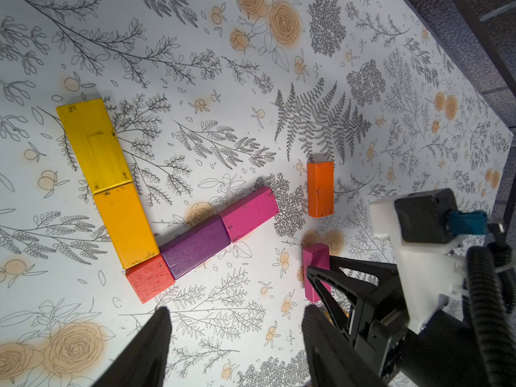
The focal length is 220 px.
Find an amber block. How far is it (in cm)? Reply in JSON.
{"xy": [125, 225], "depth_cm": 17.0}
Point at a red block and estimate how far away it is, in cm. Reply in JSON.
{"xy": [150, 277], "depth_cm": 18.2}
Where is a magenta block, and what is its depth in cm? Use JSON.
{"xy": [248, 213], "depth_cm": 21.6}
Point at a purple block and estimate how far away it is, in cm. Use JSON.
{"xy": [194, 246], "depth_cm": 19.6}
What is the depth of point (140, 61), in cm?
17.5
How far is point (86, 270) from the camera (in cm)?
17.5
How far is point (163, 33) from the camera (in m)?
0.180
